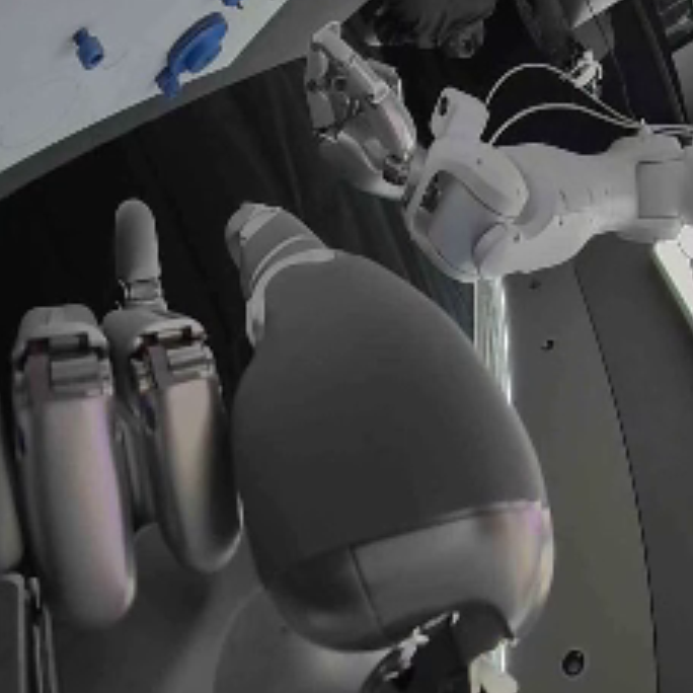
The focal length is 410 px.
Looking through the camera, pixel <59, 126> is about 22.2 cm away.
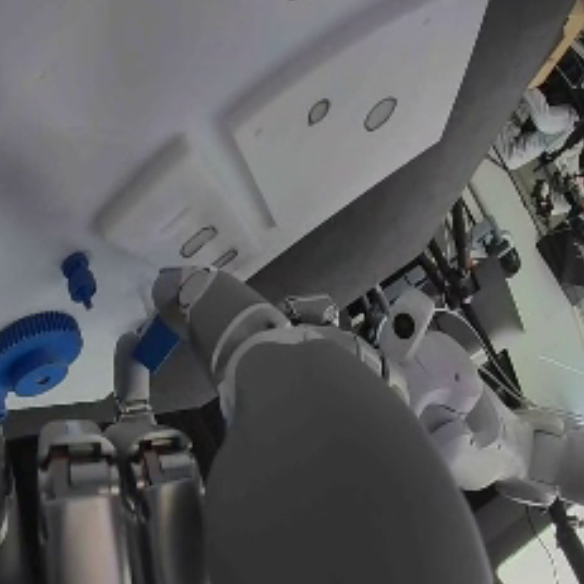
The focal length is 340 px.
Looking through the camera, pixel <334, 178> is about 22.5 cm away.
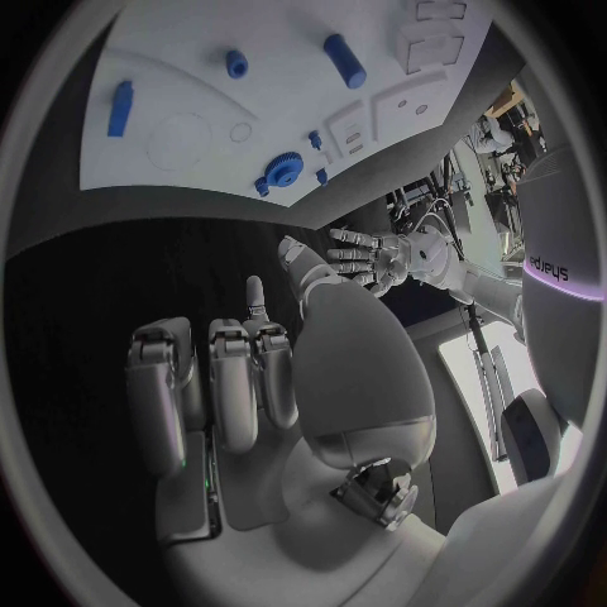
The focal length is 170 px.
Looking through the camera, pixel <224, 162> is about 15.8 cm away.
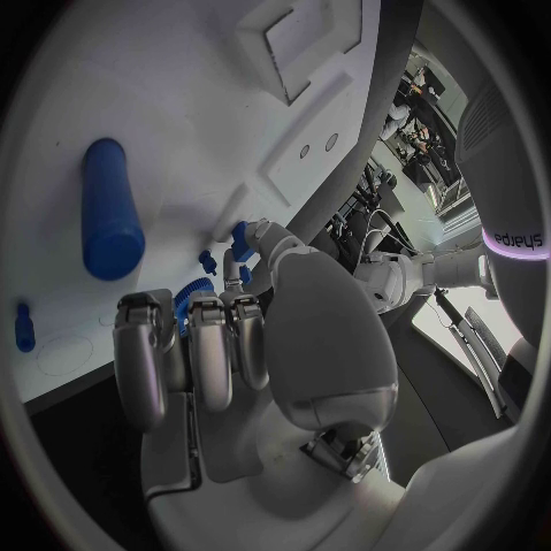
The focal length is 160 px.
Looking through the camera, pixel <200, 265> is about 15.0 cm away.
